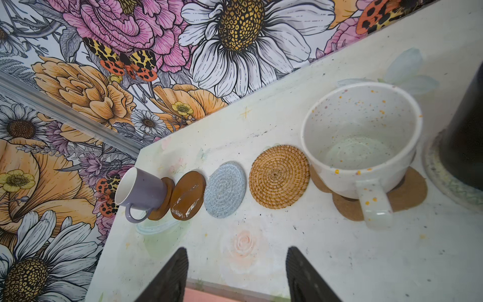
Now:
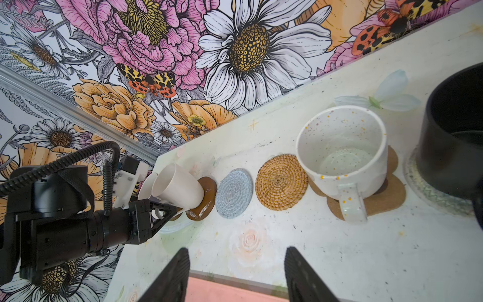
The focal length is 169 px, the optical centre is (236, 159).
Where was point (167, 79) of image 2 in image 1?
[146, 59]
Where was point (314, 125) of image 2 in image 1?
[322, 109]
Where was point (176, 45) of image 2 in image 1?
[155, 16]
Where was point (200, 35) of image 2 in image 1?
[183, 3]
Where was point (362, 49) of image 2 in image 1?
[368, 27]
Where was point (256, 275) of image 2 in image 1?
[252, 283]
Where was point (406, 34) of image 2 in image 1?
[417, 9]
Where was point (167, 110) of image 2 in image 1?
[148, 96]
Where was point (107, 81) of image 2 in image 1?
[74, 61]
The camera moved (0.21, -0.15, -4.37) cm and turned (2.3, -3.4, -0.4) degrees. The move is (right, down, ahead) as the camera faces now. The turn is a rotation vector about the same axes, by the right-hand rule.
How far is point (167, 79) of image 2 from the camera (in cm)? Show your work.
Match in image 1: (146, 59)
Lens distortion: small, but non-square pixels can throw off triangulation
Depth by eye ≈ 46.9 cm
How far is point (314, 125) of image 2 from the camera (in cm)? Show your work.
Match in image 1: (322, 109)
Lens distortion: small
With the camera's turn undone = (322, 109) rotated by (-2.3, 3.4, 0.4) degrees = (334, 115)
Parallax in x = 334 - 314 = 20 px
Pixels from centre = 334 - 236 = 98 px
Depth = (focal length × move right - pixels from centre × move ahead) / parallax = (169 × 0.21 - 98 × (-4.37)) / 20 = (35.49 - (-428.26)) / 20 = 463.75 / 20 = 23.2 cm
